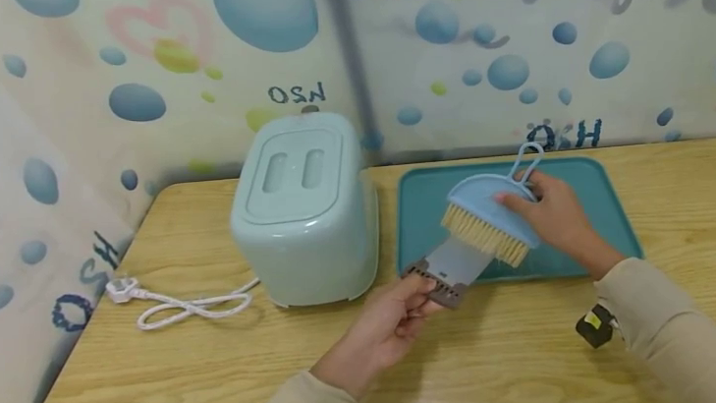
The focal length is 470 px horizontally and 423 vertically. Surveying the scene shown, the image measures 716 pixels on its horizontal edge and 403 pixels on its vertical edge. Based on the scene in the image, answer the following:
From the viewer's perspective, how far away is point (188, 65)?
2.097ft

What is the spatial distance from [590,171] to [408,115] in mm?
282

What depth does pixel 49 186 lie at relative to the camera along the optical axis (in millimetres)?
601

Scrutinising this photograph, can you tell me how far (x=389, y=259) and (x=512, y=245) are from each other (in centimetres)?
16.3

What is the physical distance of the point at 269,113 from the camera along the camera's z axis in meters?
0.689

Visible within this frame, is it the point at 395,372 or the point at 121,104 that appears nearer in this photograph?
the point at 395,372

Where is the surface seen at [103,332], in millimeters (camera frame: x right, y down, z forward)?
(-293, 167, 627)

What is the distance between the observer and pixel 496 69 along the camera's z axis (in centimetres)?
61.1

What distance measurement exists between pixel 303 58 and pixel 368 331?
0.383 m

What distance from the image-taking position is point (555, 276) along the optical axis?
533 millimetres

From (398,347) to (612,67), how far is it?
1.617ft

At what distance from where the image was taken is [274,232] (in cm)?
49.2

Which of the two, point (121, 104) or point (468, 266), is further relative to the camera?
point (121, 104)

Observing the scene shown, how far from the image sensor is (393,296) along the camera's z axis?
1.499ft

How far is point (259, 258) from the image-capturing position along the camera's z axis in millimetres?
512

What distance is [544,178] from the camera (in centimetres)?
46.4

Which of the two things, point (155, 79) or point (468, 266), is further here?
point (155, 79)

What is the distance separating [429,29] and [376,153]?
235 mm

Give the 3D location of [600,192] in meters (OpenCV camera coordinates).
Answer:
(0.329, -0.012, 0.596)

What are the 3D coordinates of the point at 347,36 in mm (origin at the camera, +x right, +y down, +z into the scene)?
(-14, -229, 574)

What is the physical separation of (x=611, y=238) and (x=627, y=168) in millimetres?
169
